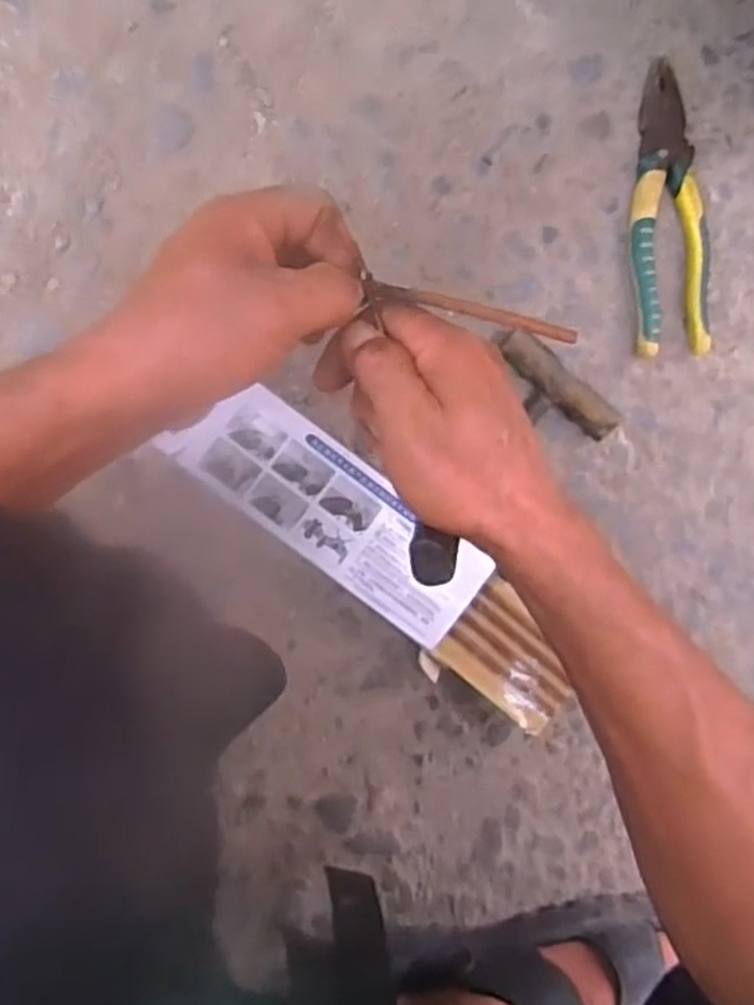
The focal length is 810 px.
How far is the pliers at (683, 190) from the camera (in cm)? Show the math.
Edges: (651, 62), (659, 351)
Actual span across the line of sight ≈ 19.7 cm
Span in the image = √((659 − 651)² + (351 − 62)²) = 289 px
Distance = focal length × actual span / span in the image = 810 × 19.7 / 289 = 55.2 cm
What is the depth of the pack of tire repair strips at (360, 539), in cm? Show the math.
Edges: (209, 409), (565, 705)
Actual span across the line of sight ≈ 30.7 cm
Span in the image = √((565 − 209)² + (705 − 409)²) = 463 px
Distance = focal length × actual span / span in the image = 810 × 30.7 / 463 = 53.7 cm
